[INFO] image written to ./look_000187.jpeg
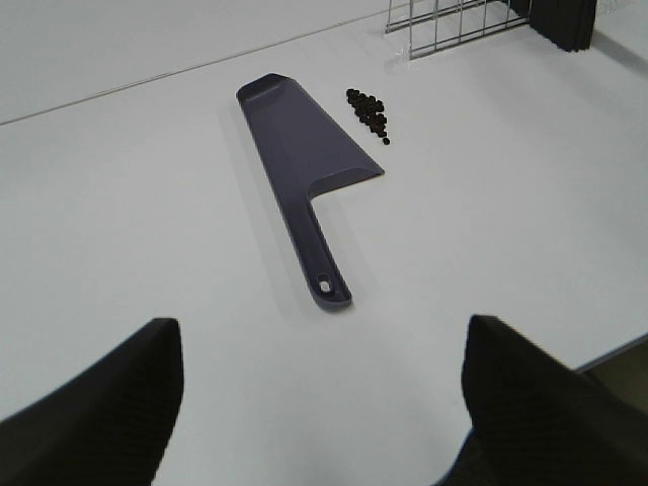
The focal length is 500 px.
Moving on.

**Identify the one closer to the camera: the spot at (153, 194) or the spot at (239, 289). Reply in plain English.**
That would be the spot at (239, 289).

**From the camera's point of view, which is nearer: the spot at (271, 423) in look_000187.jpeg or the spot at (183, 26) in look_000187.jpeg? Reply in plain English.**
The spot at (271, 423) in look_000187.jpeg is closest.

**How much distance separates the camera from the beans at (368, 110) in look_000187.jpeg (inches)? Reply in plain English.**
That's 23.6 inches.

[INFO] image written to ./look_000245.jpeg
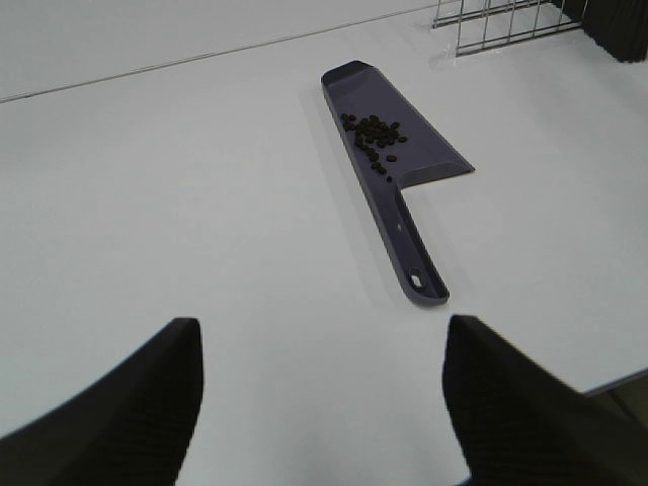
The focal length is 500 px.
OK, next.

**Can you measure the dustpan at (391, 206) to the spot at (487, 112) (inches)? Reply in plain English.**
Roughly 7.3 inches in a straight line.

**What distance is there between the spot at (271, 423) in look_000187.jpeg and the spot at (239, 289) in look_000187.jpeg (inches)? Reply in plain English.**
4.9 inches

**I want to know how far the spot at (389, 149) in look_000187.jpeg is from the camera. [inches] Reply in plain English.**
Roughly 21.8 inches.

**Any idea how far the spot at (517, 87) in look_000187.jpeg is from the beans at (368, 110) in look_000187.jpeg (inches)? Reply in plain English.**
My estimate is 7.2 inches.

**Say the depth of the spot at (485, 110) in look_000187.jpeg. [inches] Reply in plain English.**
About 22.9 inches from the camera.

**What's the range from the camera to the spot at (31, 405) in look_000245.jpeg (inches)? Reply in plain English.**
That's 15.1 inches.

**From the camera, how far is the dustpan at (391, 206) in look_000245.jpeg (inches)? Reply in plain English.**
Depth: 19.3 inches.

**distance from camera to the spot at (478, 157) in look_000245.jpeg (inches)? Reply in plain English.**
I'd estimate 20.9 inches.

